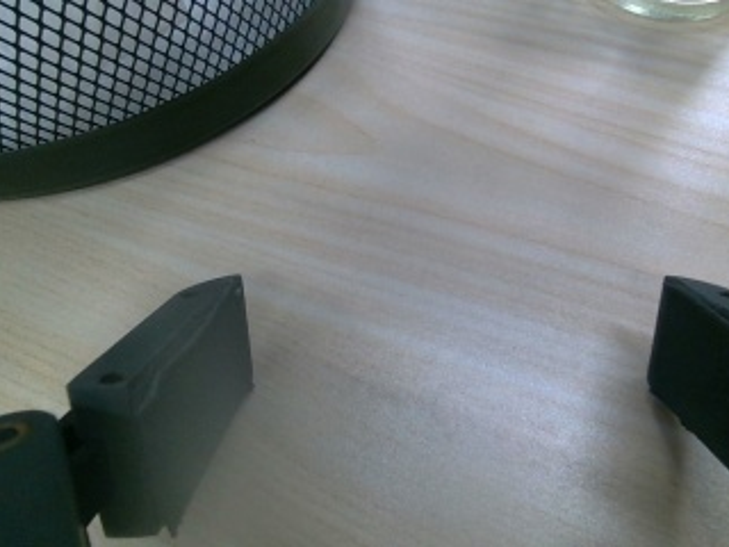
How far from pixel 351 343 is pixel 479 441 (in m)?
0.035

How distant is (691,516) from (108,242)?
14.5 cm

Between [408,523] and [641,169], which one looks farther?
[641,169]

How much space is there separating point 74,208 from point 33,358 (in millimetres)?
41

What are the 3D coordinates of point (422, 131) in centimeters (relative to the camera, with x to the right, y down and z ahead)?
(1.7, -4.1, 14.1)

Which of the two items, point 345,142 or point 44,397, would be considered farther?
point 345,142

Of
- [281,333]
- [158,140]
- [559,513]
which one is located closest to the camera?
[559,513]

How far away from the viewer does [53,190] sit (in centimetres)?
13.8

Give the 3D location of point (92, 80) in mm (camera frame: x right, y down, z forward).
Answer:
(-76, -54, 146)

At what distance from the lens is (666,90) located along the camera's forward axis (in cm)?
14.3

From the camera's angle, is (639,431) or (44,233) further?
(44,233)

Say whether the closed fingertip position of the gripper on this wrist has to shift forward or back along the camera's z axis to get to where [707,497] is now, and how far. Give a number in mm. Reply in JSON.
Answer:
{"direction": "back", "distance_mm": 20}

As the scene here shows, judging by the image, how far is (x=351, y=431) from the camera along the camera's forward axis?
0.338 ft

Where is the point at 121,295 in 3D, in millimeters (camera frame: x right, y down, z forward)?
(-57, 5, 122)

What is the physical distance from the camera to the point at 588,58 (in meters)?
0.152

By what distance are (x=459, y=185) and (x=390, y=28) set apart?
0.069 meters

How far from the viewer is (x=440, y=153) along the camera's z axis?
5.39 inches

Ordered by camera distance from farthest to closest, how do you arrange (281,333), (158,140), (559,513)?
(158,140) > (281,333) > (559,513)

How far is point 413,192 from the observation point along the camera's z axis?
5.17 inches

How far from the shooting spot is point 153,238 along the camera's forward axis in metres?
0.130

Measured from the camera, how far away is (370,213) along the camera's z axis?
12.9 centimetres

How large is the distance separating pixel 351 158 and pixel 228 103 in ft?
0.124

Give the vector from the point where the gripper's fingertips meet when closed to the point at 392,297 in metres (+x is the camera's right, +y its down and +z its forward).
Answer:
(-0.012, -0.003, 0.006)

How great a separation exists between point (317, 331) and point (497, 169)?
0.066 metres

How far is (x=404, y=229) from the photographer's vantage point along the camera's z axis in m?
0.126

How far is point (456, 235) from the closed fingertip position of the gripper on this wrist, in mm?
23

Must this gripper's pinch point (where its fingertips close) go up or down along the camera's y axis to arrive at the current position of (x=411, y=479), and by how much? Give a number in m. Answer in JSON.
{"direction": "down", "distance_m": 0.033}
